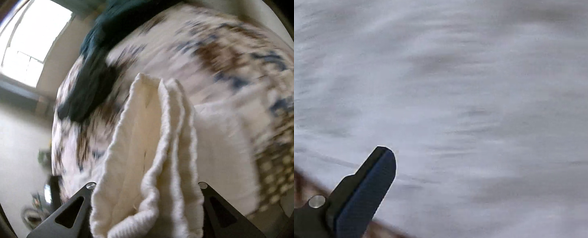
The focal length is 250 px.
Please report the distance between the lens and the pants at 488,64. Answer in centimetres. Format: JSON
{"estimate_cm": 16.0}
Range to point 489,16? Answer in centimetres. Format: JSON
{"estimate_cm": 15.8}
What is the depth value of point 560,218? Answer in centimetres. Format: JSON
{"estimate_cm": 16.1}
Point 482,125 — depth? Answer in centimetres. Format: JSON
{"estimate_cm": 16.7}
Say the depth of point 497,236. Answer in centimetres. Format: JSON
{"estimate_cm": 17.6}
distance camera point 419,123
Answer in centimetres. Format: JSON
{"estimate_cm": 17.9}
